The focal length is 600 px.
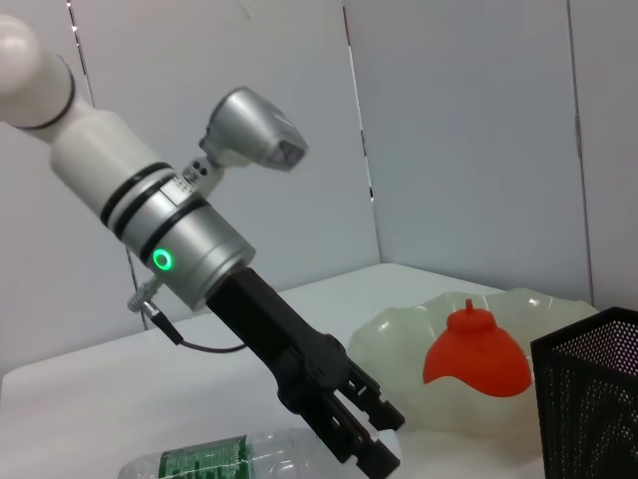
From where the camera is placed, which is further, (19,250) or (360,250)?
(360,250)

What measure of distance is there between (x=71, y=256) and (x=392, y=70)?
1.714ft

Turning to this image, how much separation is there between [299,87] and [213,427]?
566mm

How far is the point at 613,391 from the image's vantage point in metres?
0.30

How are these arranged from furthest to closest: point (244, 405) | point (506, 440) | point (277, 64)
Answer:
point (277, 64)
point (244, 405)
point (506, 440)

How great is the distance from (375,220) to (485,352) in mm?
569

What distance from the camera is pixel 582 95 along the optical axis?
0.64 m

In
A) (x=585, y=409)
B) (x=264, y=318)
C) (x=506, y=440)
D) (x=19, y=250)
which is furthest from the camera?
(x=19, y=250)

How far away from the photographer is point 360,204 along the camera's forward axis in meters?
1.01

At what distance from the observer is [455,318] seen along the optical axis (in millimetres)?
497

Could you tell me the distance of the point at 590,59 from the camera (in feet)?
2.03

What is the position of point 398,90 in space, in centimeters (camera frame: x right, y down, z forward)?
(10.7, -22.2, 89.2)

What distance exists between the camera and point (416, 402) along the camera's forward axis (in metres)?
0.47

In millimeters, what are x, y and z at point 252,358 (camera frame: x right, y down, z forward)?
(-83, 134, 688)

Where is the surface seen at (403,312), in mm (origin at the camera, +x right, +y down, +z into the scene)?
(76, 71, 594)

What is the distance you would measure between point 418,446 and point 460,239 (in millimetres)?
454

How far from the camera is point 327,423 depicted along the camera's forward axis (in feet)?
1.17

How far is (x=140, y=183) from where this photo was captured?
1.231 ft

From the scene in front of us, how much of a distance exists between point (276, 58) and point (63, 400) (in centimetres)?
55.2

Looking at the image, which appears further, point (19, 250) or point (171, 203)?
point (19, 250)

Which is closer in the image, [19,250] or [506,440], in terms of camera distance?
[506,440]

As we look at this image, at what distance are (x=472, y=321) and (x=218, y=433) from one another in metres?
0.24

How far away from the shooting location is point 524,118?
2.332ft
